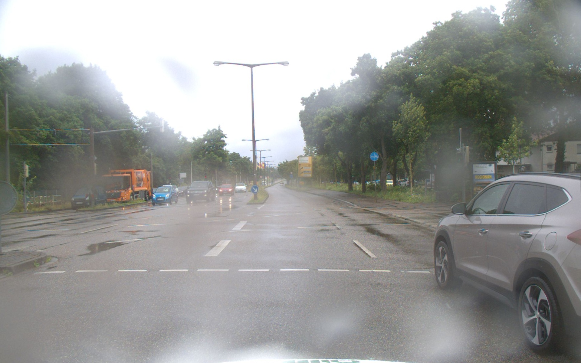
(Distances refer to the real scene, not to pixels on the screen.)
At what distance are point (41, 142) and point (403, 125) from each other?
4603 cm

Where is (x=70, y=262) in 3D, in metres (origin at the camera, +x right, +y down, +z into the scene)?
(-4.38, 1.55, 9.54)

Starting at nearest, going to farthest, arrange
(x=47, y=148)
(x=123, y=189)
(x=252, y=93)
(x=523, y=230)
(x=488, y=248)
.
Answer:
1. (x=523, y=230)
2. (x=488, y=248)
3. (x=252, y=93)
4. (x=123, y=189)
5. (x=47, y=148)

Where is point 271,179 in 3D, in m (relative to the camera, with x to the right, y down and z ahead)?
(-1.77, 0.07, 36.38)

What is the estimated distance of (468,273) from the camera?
21.0 ft

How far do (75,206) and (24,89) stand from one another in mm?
25919

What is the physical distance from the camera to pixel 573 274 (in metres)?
3.98

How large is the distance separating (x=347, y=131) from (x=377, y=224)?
26448mm

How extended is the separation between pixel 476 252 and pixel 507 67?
35023 millimetres

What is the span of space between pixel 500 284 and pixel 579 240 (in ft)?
4.94

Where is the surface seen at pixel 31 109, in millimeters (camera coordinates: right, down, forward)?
(-30807, -7649, 56960)

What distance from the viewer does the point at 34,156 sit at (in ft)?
195

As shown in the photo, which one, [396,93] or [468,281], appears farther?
[396,93]

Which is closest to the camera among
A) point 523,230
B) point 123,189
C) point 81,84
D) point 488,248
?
point 523,230

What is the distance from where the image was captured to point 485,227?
5.95 metres

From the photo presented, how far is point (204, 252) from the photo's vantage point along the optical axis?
10.4m

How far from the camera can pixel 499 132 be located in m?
39.6

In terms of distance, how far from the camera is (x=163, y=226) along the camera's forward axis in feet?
55.6

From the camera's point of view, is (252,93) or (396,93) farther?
(396,93)

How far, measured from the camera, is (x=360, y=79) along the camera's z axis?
4159 cm

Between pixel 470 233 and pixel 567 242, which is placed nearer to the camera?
pixel 567 242

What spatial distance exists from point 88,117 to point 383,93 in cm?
5329

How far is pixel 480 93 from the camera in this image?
38.7 metres
